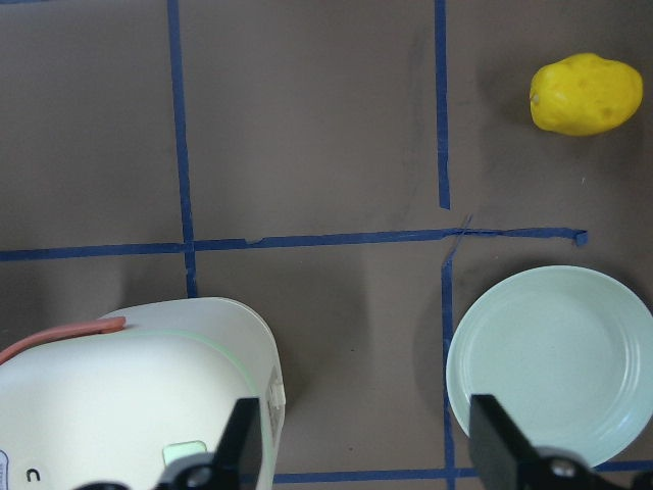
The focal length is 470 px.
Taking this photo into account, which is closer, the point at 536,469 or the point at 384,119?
the point at 536,469

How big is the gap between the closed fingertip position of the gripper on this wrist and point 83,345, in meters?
0.217

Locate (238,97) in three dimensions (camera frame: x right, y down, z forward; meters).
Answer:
(-0.088, -0.134, 0.439)

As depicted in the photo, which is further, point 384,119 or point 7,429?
point 384,119

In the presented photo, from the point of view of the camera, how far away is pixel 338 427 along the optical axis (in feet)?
1.542

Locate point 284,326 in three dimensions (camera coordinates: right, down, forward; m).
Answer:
(-0.047, 0.082, 0.461)

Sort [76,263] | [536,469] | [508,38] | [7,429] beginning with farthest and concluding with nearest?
[76,263] → [508,38] → [7,429] → [536,469]

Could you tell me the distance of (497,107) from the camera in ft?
1.428

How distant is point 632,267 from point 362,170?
273 mm

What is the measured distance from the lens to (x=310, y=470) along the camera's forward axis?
475 mm

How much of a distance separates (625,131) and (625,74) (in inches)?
2.74

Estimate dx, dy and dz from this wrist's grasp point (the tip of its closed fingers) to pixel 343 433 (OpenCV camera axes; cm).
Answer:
(0.0, 13.1, 31.1)

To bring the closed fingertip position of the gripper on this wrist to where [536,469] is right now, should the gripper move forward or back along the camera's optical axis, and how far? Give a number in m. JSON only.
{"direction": "back", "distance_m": 0.051}

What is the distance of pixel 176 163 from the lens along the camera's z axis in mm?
446

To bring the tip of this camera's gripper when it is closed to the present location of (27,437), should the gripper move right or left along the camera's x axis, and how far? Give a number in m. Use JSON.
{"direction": "left", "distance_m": 0.194}

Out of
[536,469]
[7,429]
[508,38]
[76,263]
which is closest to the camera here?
[536,469]

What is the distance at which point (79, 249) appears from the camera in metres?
0.456

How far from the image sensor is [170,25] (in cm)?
43.3

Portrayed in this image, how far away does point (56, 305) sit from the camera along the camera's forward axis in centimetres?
46.3

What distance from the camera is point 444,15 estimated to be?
16.85 inches

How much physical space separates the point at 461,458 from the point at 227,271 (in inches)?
11.77

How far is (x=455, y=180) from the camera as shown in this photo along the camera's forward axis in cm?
44.3

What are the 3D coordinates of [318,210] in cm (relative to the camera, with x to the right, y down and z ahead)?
(-1.3, -3.0, 44.8)

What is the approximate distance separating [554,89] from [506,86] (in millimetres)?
55

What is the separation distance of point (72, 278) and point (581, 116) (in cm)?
48.3

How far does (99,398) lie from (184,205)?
0.701 feet

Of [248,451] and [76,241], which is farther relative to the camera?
[76,241]
